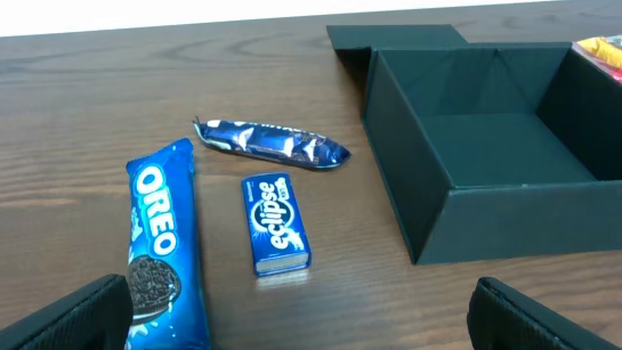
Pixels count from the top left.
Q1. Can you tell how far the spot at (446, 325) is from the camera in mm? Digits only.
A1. 241

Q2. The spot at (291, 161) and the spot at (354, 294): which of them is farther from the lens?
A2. spot at (291, 161)

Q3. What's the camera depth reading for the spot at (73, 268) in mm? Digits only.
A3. 252

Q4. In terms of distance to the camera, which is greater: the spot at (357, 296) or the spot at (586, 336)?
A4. spot at (357, 296)

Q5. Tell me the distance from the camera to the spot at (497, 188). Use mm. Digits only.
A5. 216

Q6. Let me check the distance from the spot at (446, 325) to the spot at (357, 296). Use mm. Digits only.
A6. 58

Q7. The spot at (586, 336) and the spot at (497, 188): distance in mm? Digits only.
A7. 162

